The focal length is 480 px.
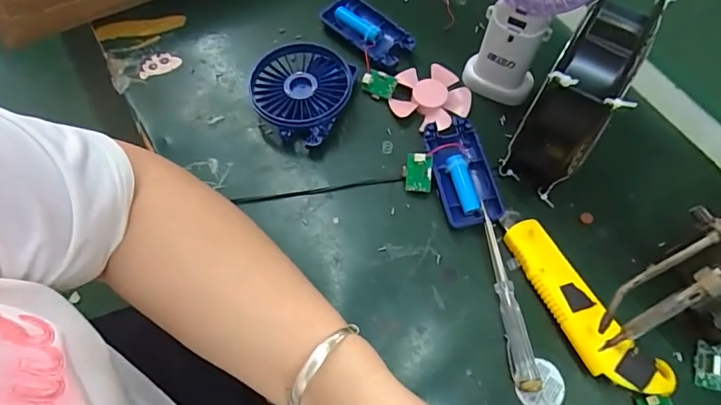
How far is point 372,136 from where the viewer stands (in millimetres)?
420

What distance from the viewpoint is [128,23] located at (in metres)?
0.466

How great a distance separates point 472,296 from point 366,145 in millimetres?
155

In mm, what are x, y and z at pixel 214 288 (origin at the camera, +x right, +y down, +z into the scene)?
(-87, 51, 287)

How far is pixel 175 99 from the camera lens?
43.1 cm

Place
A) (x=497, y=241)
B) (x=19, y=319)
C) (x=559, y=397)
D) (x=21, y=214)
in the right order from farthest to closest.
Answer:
(x=497, y=241)
(x=559, y=397)
(x=21, y=214)
(x=19, y=319)

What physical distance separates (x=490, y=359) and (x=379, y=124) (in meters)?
0.213

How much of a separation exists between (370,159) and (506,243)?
0.130m

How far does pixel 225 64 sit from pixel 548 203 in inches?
12.15

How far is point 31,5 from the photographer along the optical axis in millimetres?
416

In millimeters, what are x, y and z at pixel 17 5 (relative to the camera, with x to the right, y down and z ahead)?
(-289, -166, 404)

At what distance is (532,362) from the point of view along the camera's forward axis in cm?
33.2

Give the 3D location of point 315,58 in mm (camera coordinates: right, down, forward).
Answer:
(-40, -128, 427)

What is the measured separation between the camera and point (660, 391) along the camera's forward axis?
310 mm

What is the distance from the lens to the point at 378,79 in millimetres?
429

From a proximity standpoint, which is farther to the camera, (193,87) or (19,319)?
(193,87)

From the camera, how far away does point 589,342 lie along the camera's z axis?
0.327 meters

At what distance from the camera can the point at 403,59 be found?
445 mm

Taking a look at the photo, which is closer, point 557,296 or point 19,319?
point 19,319

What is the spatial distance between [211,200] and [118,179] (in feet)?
0.201

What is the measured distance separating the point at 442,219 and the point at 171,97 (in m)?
0.263

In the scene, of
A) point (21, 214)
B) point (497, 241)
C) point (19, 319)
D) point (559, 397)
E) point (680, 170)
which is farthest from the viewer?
point (680, 170)

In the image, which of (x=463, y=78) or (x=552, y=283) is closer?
(x=552, y=283)
